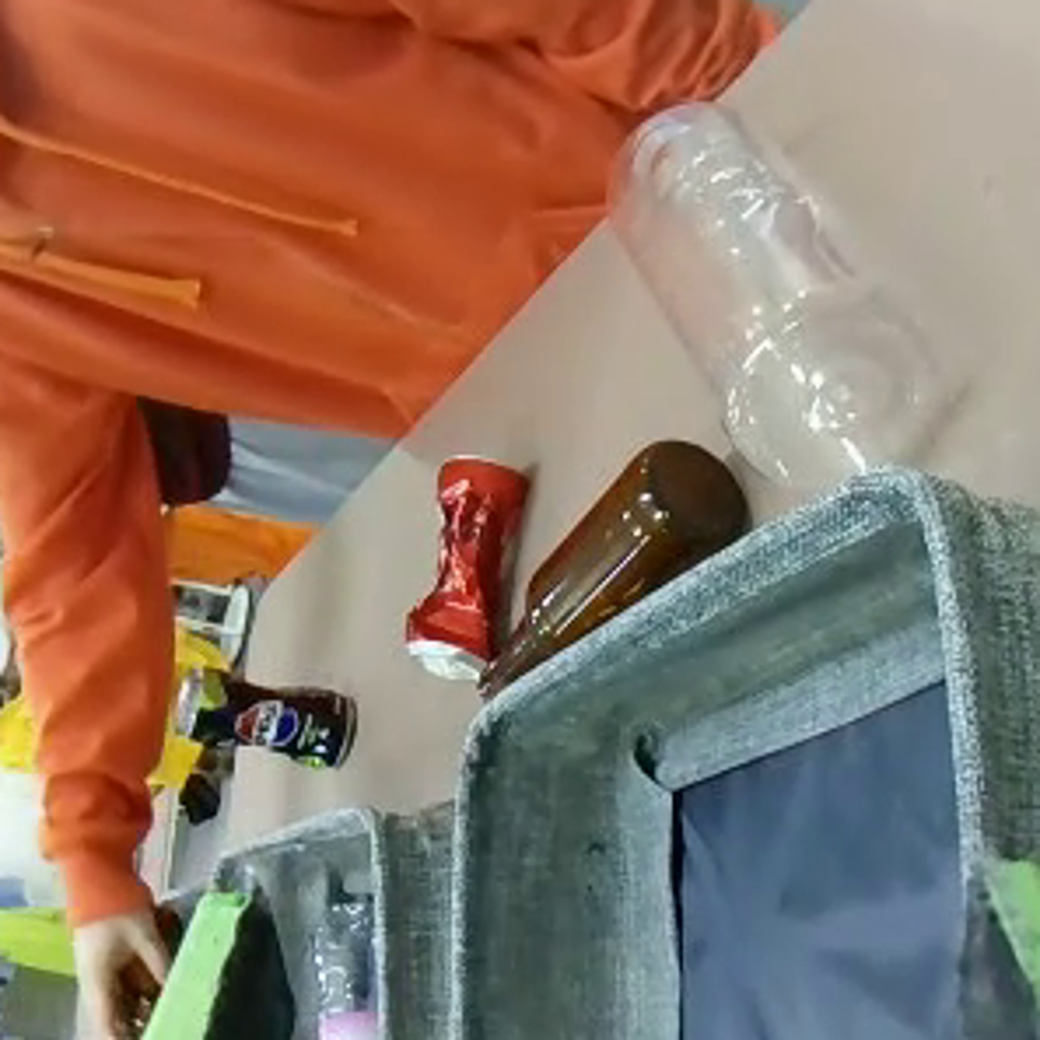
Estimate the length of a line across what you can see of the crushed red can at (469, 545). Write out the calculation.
Physical span: about 12.5 cm
Edge pixels: (443, 673), (487, 460)
Span in pixels = sqrt((487 - 443)^2 + (673 - 460)^2) = 217 px
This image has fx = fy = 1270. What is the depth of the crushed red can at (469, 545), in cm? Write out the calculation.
Distance = focal length * physical span / span in pixels = 1270 * 12.5 / 217 = 73.2 cm
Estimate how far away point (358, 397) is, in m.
0.917
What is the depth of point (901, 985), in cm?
38.8
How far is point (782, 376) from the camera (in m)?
0.526
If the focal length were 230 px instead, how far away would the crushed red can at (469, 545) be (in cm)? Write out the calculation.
Distance = focal length * physical span / span in pixels = 230 * 12.5 / 217 = 13.2 cm
